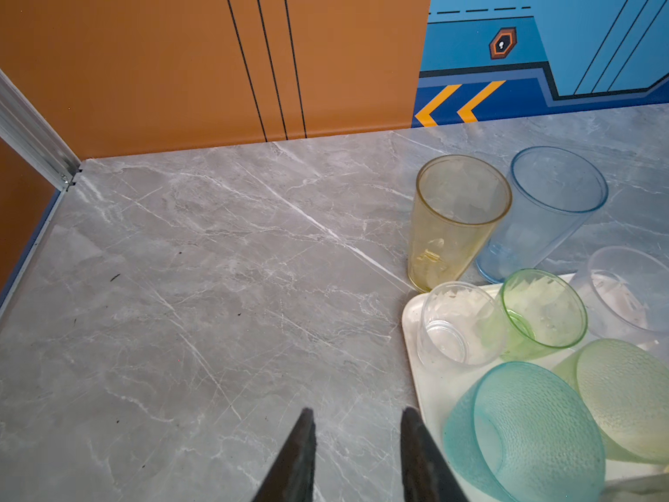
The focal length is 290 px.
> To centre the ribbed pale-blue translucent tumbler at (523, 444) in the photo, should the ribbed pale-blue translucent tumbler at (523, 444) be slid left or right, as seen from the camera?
Left
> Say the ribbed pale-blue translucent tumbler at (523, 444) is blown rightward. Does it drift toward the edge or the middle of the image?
The edge
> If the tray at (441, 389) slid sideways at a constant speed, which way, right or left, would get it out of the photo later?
Left
